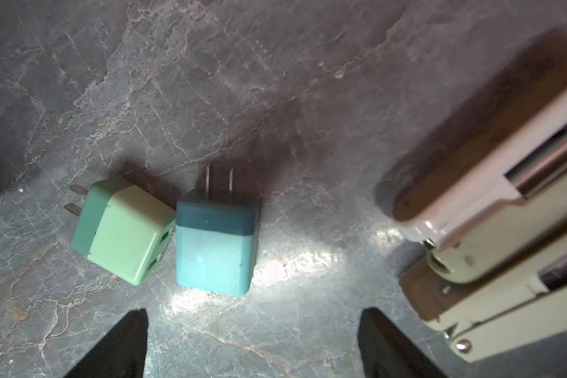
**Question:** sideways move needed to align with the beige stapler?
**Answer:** right: 11.1 centimetres

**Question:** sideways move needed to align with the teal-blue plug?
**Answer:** left: 1.7 centimetres

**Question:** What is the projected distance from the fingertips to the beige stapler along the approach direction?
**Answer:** about 3.0 centimetres

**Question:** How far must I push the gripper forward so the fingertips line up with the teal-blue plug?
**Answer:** about 4.9 centimetres

